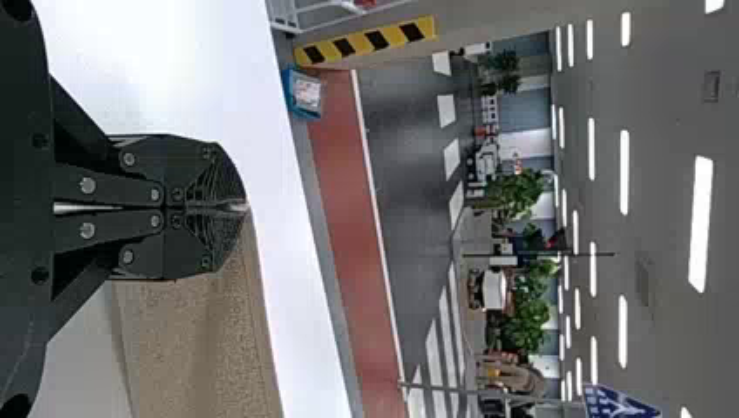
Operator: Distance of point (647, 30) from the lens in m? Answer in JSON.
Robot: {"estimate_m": 4.4}
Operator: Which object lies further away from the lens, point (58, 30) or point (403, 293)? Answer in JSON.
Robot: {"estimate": "point (403, 293)"}
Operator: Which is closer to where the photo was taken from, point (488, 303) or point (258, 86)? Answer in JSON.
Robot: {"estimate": "point (258, 86)"}
